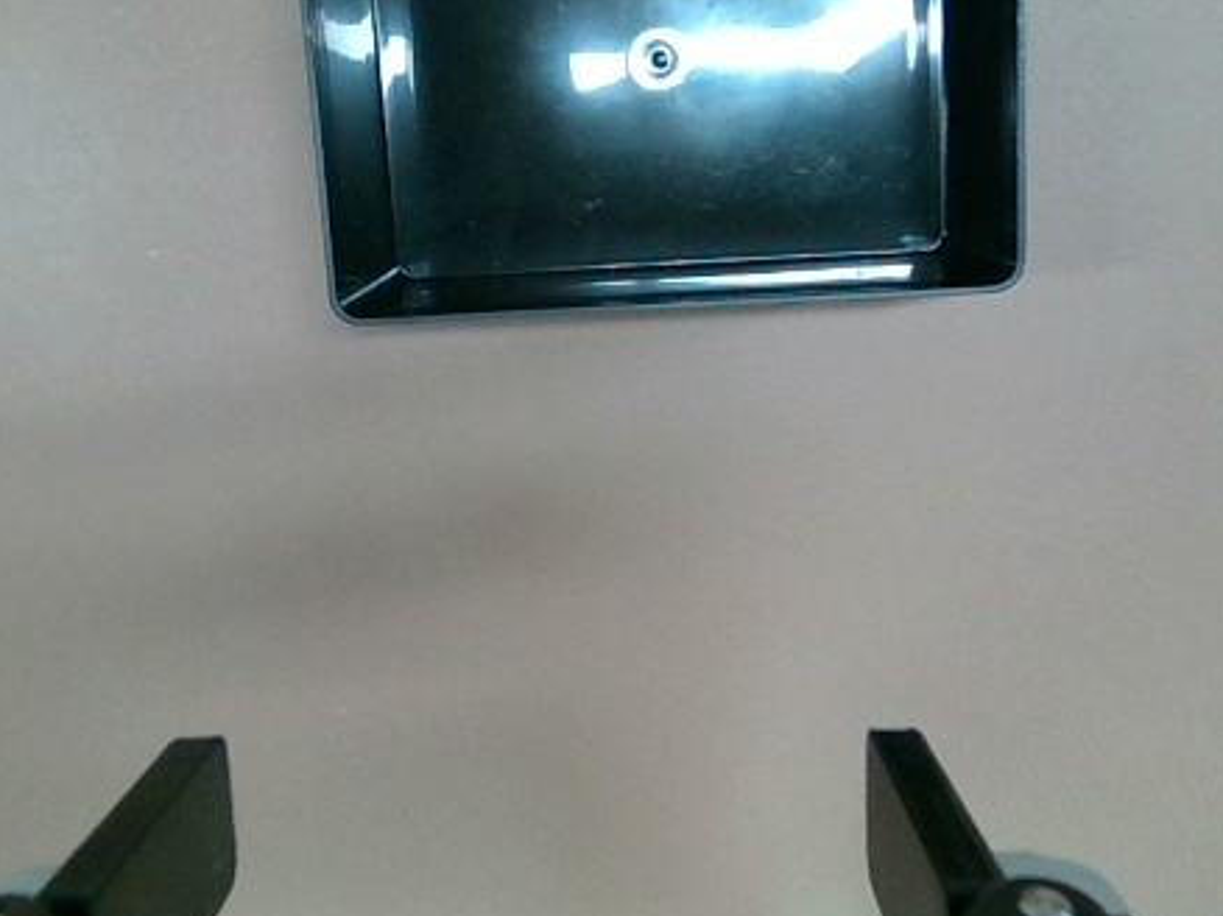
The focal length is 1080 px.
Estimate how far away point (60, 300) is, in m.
0.608
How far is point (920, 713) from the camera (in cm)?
63.8
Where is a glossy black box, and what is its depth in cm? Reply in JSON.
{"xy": [660, 20], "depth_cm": 57.0}
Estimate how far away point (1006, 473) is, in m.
0.609
